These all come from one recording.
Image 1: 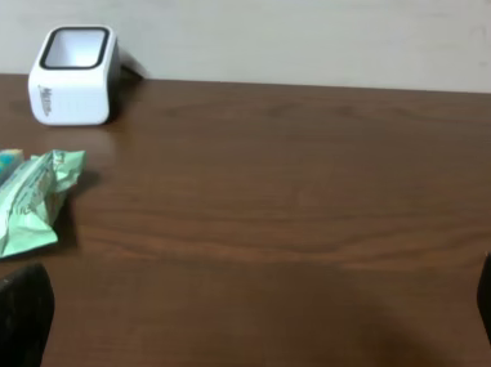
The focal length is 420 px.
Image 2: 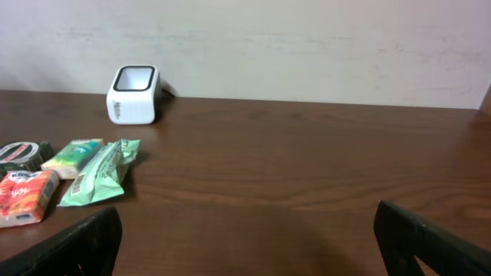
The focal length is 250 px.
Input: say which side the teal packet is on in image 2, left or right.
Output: left
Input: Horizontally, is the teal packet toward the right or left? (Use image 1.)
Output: left
